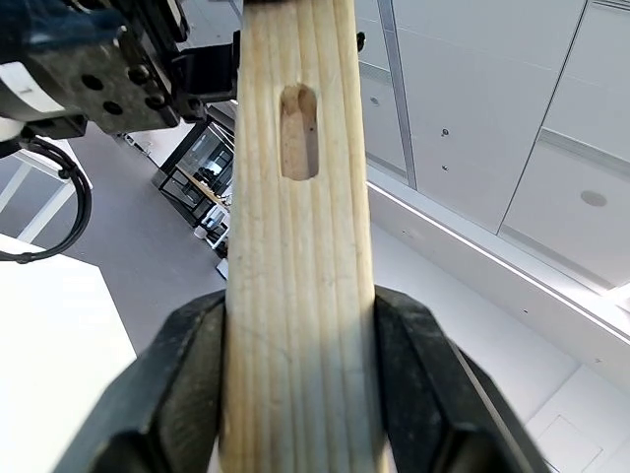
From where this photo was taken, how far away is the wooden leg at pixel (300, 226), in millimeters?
87 mm, roughly.
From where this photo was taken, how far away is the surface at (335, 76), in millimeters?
99 mm, roughly.
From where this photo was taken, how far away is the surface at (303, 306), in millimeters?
82 mm, roughly.
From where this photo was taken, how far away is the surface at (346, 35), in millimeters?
101 mm, roughly.
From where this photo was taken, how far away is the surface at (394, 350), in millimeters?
70 mm, roughly.
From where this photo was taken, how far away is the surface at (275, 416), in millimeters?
75 mm, roughly.
